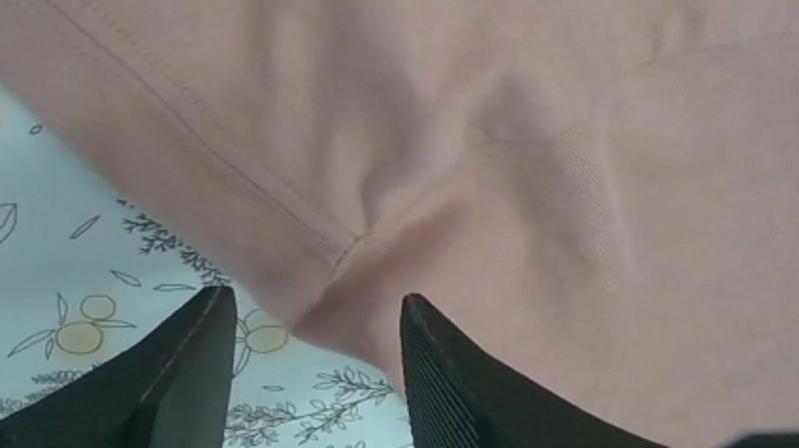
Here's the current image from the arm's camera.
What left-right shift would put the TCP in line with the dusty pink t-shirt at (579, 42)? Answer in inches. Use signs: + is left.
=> -2.3
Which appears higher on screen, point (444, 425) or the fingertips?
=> the fingertips
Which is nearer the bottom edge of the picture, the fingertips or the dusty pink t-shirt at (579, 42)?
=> the fingertips
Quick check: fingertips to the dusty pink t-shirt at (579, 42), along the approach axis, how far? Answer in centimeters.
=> 5.3
